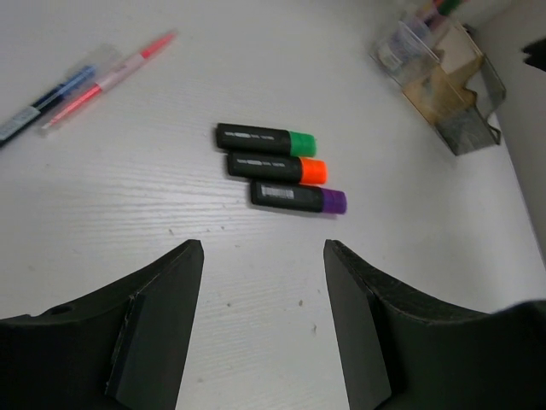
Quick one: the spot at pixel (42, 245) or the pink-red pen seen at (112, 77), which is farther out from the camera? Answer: pink-red pen seen at (112, 77)
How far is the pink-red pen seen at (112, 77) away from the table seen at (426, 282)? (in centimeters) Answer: 39.7
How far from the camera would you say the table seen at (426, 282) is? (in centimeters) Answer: 40.8
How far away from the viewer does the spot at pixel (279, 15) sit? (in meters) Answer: 0.395
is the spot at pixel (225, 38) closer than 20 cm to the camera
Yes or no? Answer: No
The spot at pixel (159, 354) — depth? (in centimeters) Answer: 9.5
